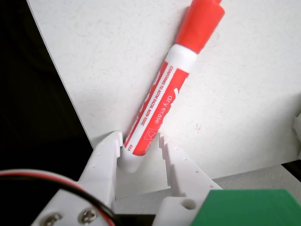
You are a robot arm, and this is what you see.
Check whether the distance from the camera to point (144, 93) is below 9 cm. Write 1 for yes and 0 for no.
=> 0
